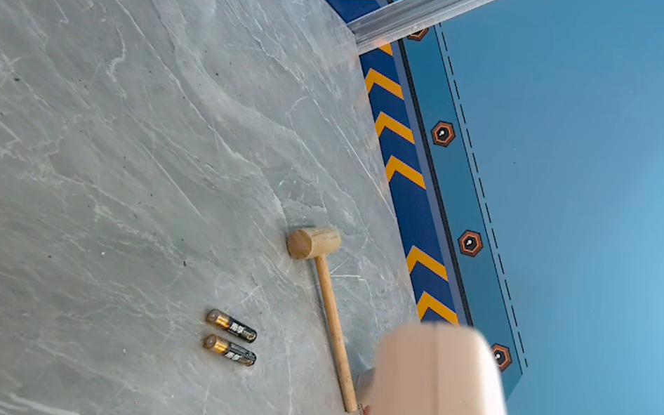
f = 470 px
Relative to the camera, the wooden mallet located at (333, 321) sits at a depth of 48.6 cm.
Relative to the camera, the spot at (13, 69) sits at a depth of 28.3 cm.
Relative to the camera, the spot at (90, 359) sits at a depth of 26.9 cm.
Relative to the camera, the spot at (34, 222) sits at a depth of 26.7 cm.
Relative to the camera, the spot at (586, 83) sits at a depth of 75.7 cm.
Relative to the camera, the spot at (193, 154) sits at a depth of 38.9 cm.
